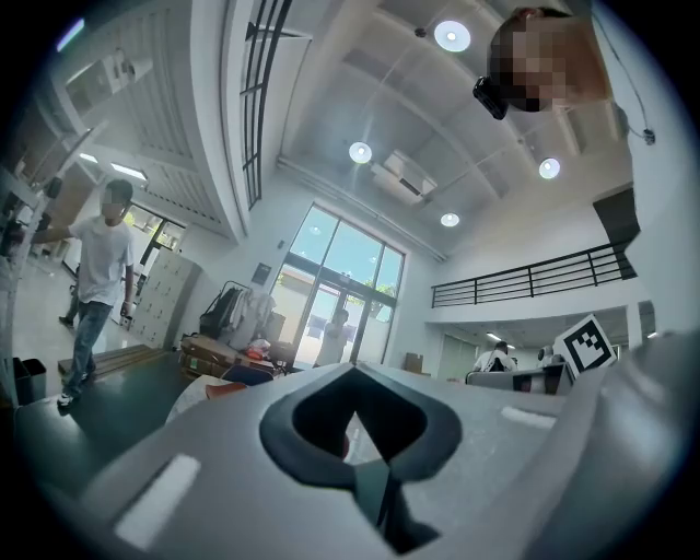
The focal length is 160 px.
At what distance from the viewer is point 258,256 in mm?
3220

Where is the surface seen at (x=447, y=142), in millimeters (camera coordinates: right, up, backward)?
(2322, 3436, -2970)

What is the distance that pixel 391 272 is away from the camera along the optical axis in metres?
5.05

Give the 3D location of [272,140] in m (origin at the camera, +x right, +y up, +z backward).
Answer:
(-1.632, 2.932, -2.566)

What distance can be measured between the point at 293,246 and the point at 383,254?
2.66 meters

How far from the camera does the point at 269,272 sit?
3275mm

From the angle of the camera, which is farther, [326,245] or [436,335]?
[436,335]

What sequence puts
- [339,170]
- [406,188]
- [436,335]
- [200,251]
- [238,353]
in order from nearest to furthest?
[238,353] < [200,251] < [406,188] < [339,170] < [436,335]

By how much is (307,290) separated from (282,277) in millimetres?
666

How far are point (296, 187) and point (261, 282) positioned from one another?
2666 mm

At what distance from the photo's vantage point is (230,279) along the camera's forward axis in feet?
9.44

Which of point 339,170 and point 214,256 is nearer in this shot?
point 214,256

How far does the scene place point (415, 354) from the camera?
4.29 m

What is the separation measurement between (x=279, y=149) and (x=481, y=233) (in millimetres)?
6071

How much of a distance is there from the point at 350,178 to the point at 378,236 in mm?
1871

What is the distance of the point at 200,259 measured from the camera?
104.16 inches

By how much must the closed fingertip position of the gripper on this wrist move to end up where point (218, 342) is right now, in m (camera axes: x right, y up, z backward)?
(-2.089, -0.872, -1.957)

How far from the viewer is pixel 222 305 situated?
2422mm

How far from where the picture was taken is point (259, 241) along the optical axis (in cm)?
327.7

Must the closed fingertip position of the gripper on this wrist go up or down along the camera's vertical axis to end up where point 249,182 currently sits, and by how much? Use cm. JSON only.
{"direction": "up", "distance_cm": 200.0}

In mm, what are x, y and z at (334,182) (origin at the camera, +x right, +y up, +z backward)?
(-520, 2859, -4223)

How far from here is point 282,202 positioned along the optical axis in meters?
3.66

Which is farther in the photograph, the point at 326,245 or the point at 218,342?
the point at 326,245

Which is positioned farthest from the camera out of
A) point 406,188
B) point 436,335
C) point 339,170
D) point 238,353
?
point 436,335

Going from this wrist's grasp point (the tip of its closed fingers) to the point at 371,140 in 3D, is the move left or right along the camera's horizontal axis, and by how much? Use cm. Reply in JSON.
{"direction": "right", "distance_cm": 46.1}

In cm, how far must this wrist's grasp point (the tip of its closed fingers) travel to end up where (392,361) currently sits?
467.4

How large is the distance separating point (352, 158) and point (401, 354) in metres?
5.12
